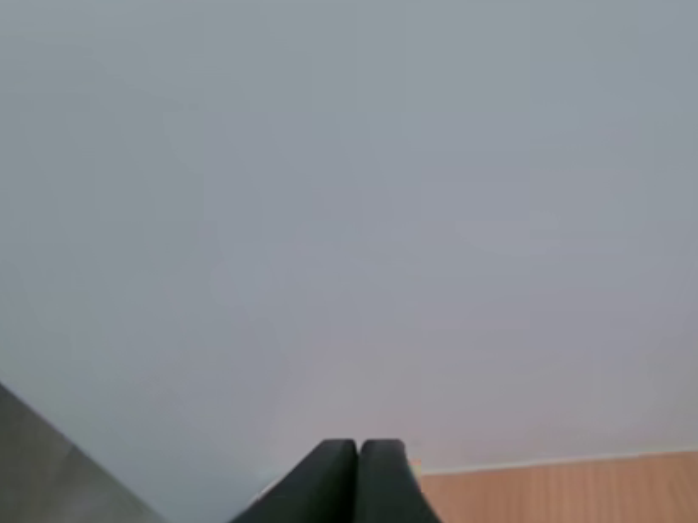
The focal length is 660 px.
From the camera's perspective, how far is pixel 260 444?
50.7 cm

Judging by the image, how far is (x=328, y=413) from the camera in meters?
0.466

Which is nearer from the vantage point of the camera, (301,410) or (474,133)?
(474,133)

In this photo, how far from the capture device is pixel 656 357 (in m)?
0.378

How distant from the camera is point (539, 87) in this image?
0.917 ft

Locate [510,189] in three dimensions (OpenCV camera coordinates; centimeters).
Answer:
(7.8, -3.5, 31.6)

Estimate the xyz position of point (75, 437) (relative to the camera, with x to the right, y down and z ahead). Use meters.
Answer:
(-0.210, 0.137, 0.533)

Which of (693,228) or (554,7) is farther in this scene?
(693,228)

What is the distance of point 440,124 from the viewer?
0.299 m

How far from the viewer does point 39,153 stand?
13.55 inches

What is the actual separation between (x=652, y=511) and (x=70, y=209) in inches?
15.69

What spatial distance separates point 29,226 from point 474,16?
262 mm

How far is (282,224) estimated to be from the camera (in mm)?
353

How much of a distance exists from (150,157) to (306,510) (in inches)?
10.82

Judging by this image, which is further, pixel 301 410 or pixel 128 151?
pixel 301 410

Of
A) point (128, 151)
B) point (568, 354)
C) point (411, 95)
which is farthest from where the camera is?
point (568, 354)

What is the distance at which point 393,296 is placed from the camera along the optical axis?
37.6cm

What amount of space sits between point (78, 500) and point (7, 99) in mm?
1670

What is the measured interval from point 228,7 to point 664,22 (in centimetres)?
17.5

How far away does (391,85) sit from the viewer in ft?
0.953

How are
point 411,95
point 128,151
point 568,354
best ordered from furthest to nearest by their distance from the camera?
point 568,354, point 128,151, point 411,95

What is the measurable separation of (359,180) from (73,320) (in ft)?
0.713

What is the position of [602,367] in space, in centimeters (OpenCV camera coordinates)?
(15.6, 6.6, 39.1)
